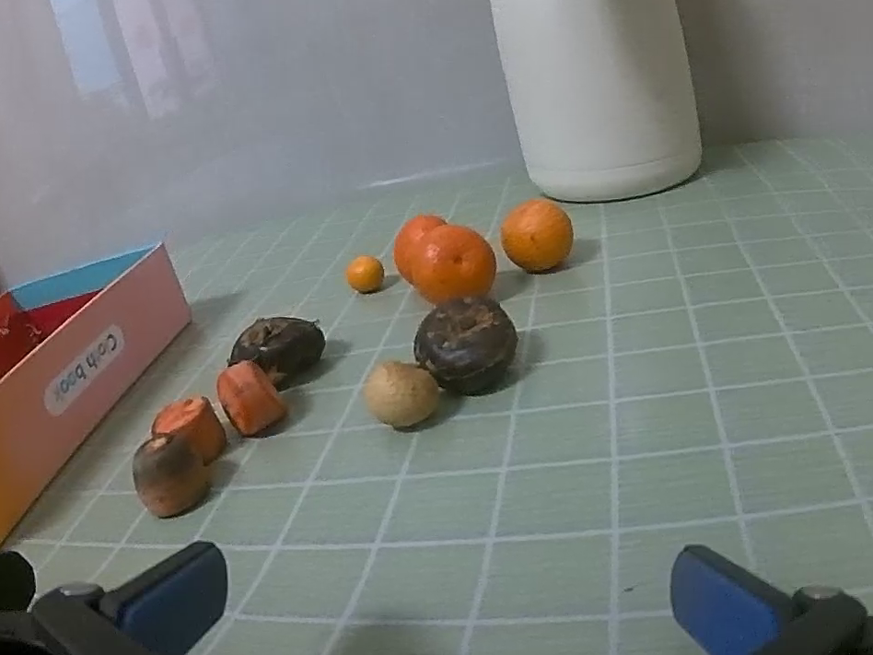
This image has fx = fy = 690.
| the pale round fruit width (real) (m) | 0.029 |
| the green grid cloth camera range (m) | 0.225 |
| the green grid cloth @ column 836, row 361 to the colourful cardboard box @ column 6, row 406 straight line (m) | 0.354 |
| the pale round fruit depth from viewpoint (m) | 0.249 |
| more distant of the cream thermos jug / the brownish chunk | cream thermos jug |
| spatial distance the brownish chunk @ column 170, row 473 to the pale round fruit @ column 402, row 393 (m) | 0.093 |
